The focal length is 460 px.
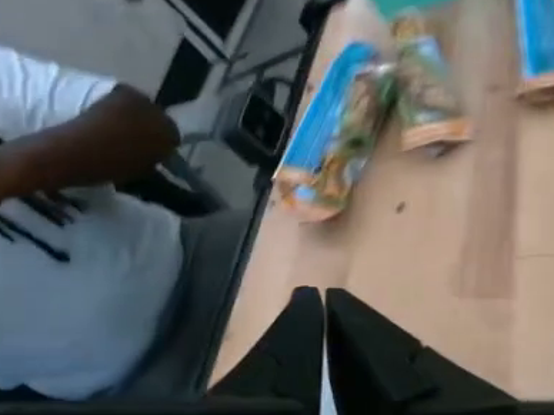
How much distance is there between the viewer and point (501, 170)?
249 millimetres

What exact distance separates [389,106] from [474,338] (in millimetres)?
178

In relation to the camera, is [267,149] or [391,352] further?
[267,149]

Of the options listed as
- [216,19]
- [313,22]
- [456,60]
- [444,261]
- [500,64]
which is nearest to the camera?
[444,261]

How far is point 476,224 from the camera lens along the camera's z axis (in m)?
0.241

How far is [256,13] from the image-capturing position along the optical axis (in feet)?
9.856

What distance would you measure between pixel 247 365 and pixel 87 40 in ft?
7.988

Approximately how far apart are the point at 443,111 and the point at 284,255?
0.137 m

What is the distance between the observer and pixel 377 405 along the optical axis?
6.7 cm

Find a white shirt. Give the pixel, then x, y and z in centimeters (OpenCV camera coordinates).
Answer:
(33, 253), at (-27.1, 5.1, 51.2)

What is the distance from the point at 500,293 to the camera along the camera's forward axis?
0.214 metres

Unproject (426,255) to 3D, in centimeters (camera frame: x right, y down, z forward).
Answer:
(8.1, 2.6, 24.9)

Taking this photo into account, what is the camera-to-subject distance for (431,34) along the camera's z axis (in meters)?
0.321

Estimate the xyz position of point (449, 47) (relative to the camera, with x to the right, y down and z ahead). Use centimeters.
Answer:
(12.1, -11.2, 32.8)

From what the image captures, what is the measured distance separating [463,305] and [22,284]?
0.467 meters

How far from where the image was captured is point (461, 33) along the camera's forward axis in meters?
0.328

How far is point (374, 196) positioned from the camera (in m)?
0.296

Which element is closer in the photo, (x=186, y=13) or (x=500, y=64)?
(x=500, y=64)
